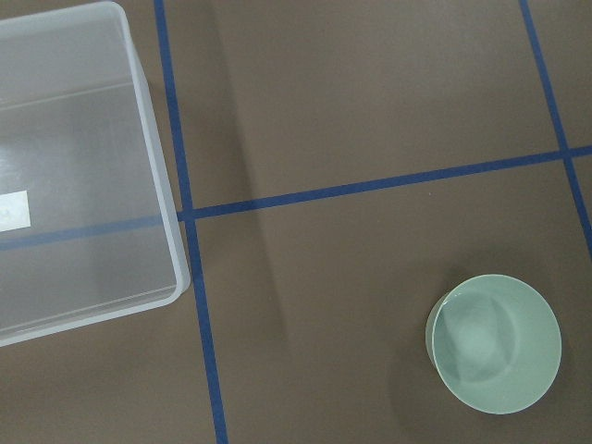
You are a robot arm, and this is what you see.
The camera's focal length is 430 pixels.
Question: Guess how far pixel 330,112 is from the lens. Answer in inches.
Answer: 17.4

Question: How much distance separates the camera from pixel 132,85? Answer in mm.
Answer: 428

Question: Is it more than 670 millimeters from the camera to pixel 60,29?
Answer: no

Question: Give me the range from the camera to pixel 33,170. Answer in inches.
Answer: 16.0

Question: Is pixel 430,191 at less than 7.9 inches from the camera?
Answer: no

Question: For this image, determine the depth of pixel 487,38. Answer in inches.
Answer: 18.5

